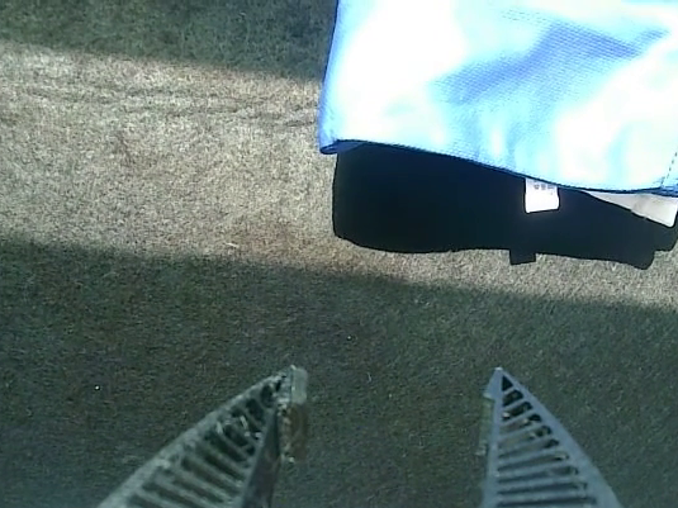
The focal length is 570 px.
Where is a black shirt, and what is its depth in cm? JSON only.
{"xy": [427, 209], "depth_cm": 26.9}
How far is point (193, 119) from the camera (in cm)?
25.7
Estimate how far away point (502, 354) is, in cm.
27.3
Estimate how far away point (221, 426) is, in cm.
11.1
